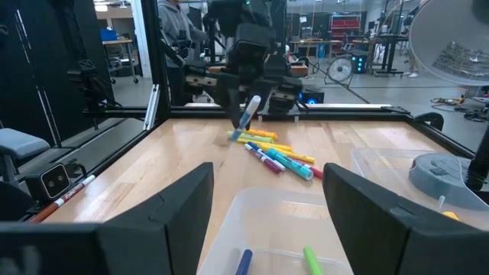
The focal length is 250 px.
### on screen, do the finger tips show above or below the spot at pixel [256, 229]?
above

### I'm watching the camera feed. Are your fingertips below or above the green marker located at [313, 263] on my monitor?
above

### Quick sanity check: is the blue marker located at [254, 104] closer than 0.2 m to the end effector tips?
no

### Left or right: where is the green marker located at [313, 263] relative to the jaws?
right

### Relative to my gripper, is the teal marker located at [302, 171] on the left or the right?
right

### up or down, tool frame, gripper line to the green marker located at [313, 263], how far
down by 0.175 m

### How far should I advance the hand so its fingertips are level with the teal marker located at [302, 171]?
0.309 m

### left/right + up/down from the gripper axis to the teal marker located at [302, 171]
right by 0.098 m; down by 0.161 m

